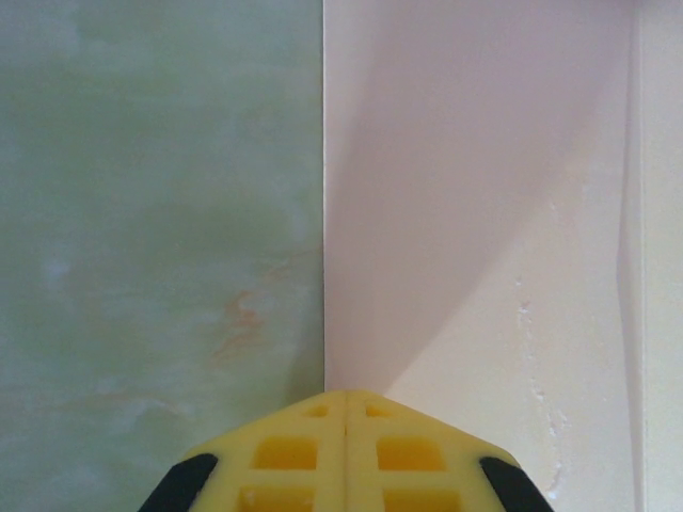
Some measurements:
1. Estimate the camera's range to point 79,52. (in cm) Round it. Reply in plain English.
The distance between the lens and point 79,52 is 8 cm.
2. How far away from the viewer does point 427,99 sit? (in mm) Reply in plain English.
Point 427,99 lies at roughly 104 mm from the camera.
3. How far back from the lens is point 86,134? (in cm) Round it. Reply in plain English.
Looking through the camera, point 86,134 is about 8 cm away.
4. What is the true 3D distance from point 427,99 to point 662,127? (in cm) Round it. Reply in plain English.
distance from point 427,99 to point 662,127 is roughly 9 cm
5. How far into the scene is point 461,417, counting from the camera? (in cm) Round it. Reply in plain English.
The camera is separated from point 461,417 by 11 cm.
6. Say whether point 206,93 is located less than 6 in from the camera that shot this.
yes
